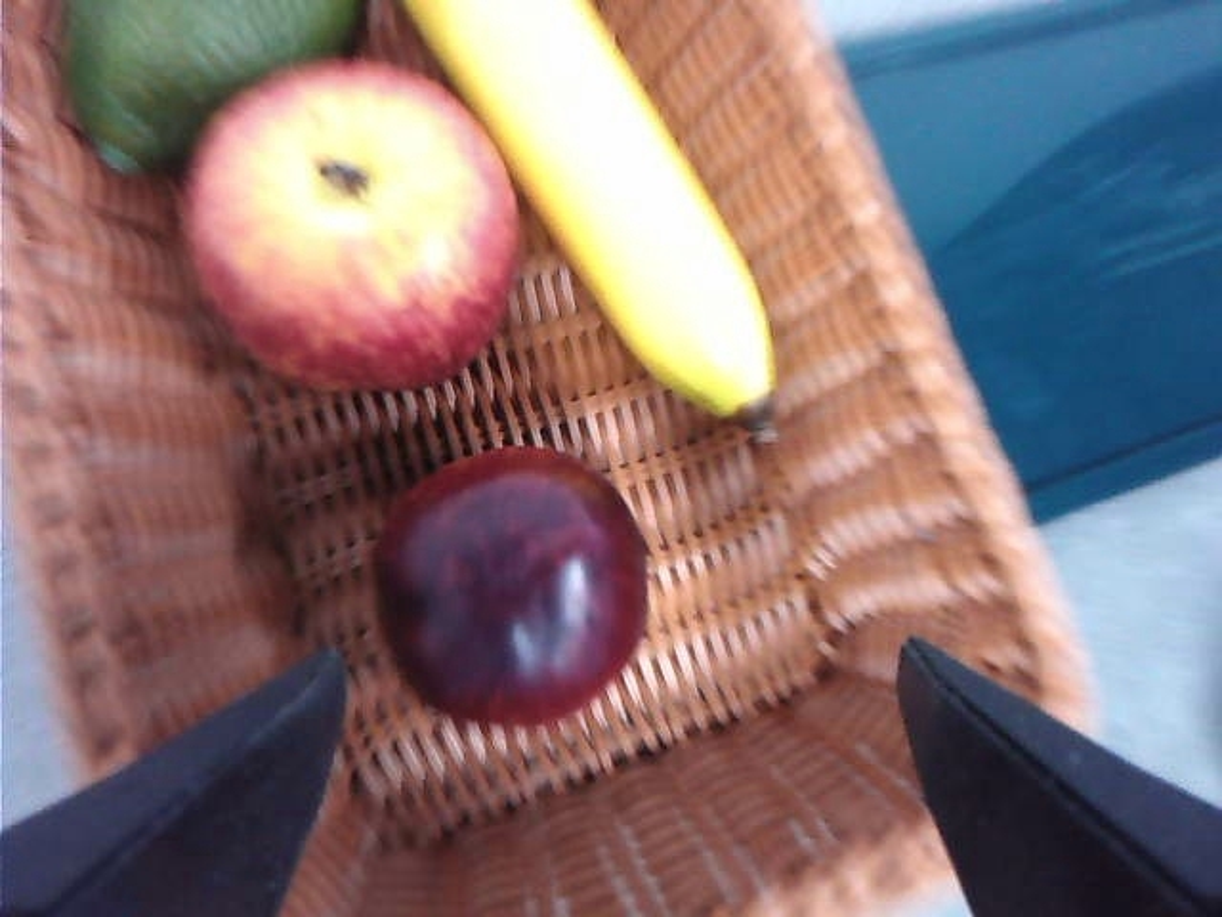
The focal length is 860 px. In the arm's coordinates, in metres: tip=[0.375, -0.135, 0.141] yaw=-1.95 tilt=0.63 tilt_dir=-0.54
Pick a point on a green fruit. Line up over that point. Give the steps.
Green fruit: pixel (182, 60)
Going straight down, the gripper lands at: (602, 674)
Offset right in the picture ≈ -0.092 m
Offset up in the picture ≈ 0.130 m
Picture right, in the arm's axes = (cos(yaw), sin(yaw)) = (cos(-1.95), sin(-1.95)) = (-0.370, -0.929)
Picture up, in the arm's axes = (-sin(yaw), cos(yaw)) = (0.929, -0.370)
Move = offset right · picture right + offset up · picture up = -0.092 · (-0.370, -0.929) + 0.130 · (0.929, -0.370) = (0.155, 0.037) m
Goal = tip + move = (0.375, -0.135) + (0.155, 0.037) = (0.530, -0.098) m
Distance to move = √(0.155² + 0.037²) = 0.159 m
Lined up to begin with (within 0.02 m)? 0.159 ≥ 0.02, so no
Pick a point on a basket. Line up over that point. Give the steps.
Basket: pixel (842, 518)
Going straight down, the gripper lands at: (602, 674)
Offset right in the picture ≈ 0.065 m
Offset up in the picture ≈ 0.040 m
Picture right, in the arm's axes = (cos(yaw), sin(yaw)) = (cos(-1.95), sin(-1.95)) = (-0.370, -0.929)
Picture up, in the arm's axes = (-sin(yaw), cos(yaw)) = (0.929, -0.370)
Move = offset right · picture right + offset up · picture up = 0.065 · (-0.370, -0.929) + 0.040 · (0.929, -0.370) = (0.013, -0.075) m
Goal = tip + move = (0.375, -0.135) + (0.013, -0.075) = (0.388, -0.210) m
Distance to move = √(0.013² + (-0.075)²) = 0.076 m
Lined up to begin with (within 0.02 m)? 0.076 ≥ 0.02, so no
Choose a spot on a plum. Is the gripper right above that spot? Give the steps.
Plum: pixel (510, 583)
Going straight down, the gripper lands at: (602, 674)
Offset right in the picture ≈ -0.019 m
Offset up in the picture ≈ 0.017 m
Picture right, in the arm's axes = (cos(yaw), sin(yaw)) = (cos(-1.95), sin(-1.95)) = (-0.370, -0.929)
Picture up, in the arm's axes = (-sin(yaw), cos(yaw)) = (0.929, -0.370)
Move = offset right · picture right + offset up · picture up = -0.019 · (-0.370, -0.929) + 0.017 · (0.929, -0.370) = (0.023, 0.011) m
Goal = tip + move = (0.375, -0.135) + (0.023, 0.011) = (0.398, -0.124) m
Distance to move = √(0.023² + 0.011²) = 0.025 m
Lined up (within 0.02 m)? 0.025 ≥ 0.02, so no
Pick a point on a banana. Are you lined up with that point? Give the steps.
Banana: pixel (602, 201)
Going straight down, the gripper lands at: (602, 674)
Offset right in the picture ≈ 0.000 m
Offset up in the picture ≈ 0.110 m
Picture right, in the arm's axes = (cos(yaw), sin(yaw)) = (cos(-1.95), sin(-1.95)) = (-0.370, -0.929)
Picture up, in the arm's axes = (-sin(yaw), cos(yaw)) = (0.929, -0.370)
Move = offset right · picture right + offset up · picture up = 0.000 · (-0.370, -0.929) + 0.110 · (0.929, -0.370) = (0.102, -0.041) m
Goal = tip + move = (0.375, -0.135) + (0.102, -0.041) = (0.477, -0.176) m
Distance to move = √(0.102² + (-0.041)²) = 0.110 m
Lined up (within 0.02 m)? 0.110 ≥ 0.02, so no
